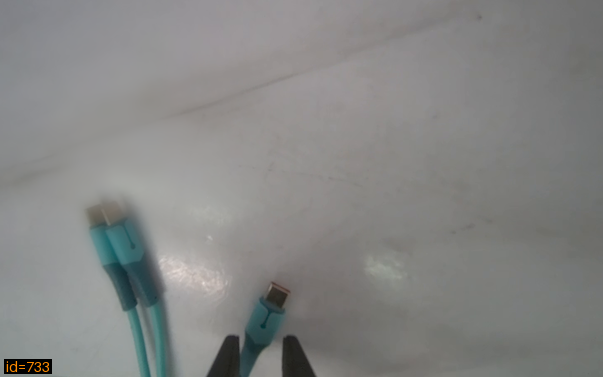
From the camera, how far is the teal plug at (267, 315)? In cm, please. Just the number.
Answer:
10.0
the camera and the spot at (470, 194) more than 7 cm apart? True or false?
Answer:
True.
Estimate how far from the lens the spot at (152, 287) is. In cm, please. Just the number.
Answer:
9.8
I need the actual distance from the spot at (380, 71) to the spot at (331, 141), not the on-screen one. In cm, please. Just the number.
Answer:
2.4
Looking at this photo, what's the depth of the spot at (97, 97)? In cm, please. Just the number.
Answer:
8.9
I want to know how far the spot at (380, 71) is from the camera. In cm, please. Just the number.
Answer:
9.3
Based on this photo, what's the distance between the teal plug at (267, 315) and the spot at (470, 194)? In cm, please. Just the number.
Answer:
7.9
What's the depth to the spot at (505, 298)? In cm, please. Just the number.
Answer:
10.7
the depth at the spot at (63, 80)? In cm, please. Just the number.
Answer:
8.8
